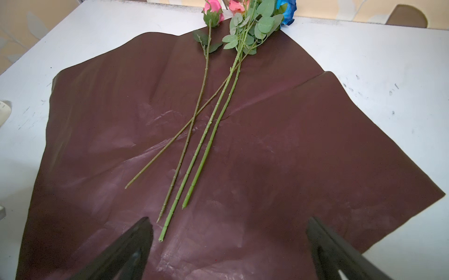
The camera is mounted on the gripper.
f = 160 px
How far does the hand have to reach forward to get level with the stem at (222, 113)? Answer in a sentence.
The forward offset of the stem at (222, 113) from the gripper's fingertips along the gripper's axis is 22.2 cm.
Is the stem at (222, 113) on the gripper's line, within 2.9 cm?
yes
